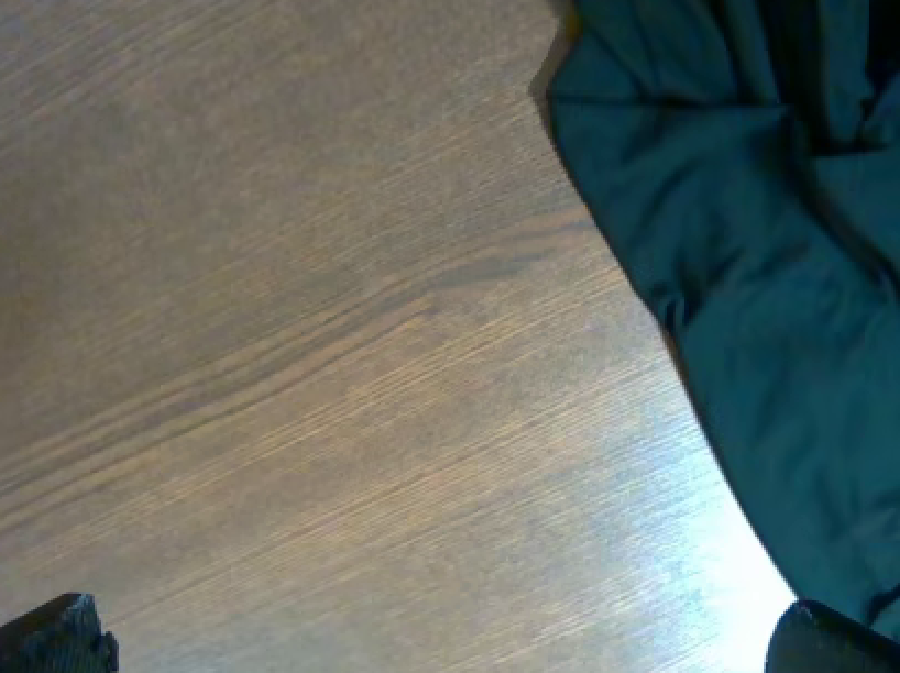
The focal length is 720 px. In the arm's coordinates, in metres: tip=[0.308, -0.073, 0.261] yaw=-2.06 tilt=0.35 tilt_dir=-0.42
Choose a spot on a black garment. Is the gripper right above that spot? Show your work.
Black garment: at (839, 311)
Going straight down, the gripper lands at: (452, 402)
Gap right in the image ≈ 0.182 m
Gap up in the image ≈ 0.047 m
Image right, in the arm's axes = (cos(yaw), sin(yaw)) = (cos(-2.06), sin(-2.06)) = (-0.470, -0.883)
Image up, in the arm's axes = (-sin(yaw), cos(yaw)) = (0.883, -0.470)
Move = gap right × image right + gap up × image up = 0.182 × (-0.470, -0.883) + 0.047 × (0.883, -0.470) = (-0.044, -0.183) m
Target = tip + move = (0.308, -0.073) + (-0.044, -0.183) = (0.264, -0.256) m
Distance to move = √((-0.044)² + (-0.183)²) = 0.188 m
Lined up (within 0.02 m)? 0.188 ≥ 0.02, so no
